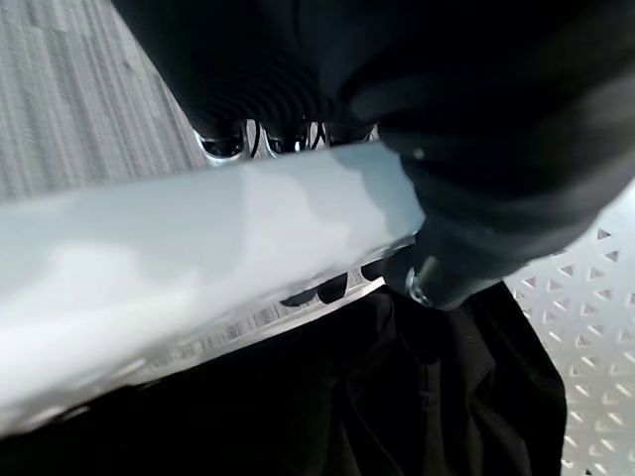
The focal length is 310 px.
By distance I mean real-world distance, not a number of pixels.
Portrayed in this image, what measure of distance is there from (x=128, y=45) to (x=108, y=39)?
0.04 m

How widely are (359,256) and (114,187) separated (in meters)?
0.06

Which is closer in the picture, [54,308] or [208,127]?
[54,308]

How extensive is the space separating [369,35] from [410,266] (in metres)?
0.07

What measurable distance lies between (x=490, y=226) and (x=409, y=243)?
0.03m

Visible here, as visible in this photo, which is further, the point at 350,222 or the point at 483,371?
the point at 483,371

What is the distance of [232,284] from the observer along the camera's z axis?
0.236 ft

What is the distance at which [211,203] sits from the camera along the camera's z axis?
0.218ft

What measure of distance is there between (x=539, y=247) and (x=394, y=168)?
1.55 inches

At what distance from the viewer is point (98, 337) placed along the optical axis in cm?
6.4

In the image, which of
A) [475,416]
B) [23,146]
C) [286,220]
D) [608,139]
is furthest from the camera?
[23,146]

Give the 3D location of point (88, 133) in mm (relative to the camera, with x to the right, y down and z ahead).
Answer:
(-498, -259, 654)

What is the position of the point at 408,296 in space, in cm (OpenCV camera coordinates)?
(3.0, 1.4, 11.0)

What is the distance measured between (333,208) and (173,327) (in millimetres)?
47

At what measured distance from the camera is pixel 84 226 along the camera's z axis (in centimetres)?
5.9

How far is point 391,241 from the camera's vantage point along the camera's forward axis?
0.09 m

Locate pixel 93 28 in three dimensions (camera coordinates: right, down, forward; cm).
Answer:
(-53.6, -52.9, 71.2)

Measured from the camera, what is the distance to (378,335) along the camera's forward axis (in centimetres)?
17.0

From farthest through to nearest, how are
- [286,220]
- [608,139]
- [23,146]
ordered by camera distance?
[23,146], [286,220], [608,139]

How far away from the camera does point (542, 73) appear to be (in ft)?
0.14

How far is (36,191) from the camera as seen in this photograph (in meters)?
0.57

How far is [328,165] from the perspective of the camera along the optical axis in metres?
0.08

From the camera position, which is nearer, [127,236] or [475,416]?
[127,236]
